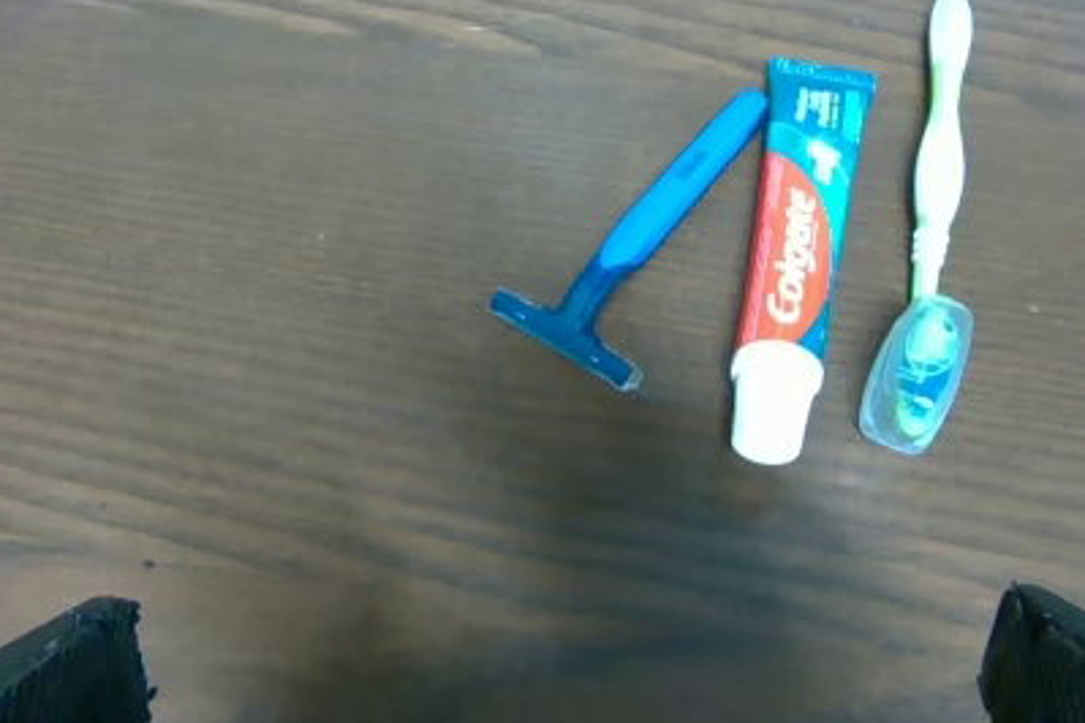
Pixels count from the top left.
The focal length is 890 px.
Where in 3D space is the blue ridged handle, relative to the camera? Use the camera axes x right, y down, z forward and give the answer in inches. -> (1.2, -1.2, 9.4)
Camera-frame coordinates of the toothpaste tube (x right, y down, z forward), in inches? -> (3.3, -2.8, 10.7)
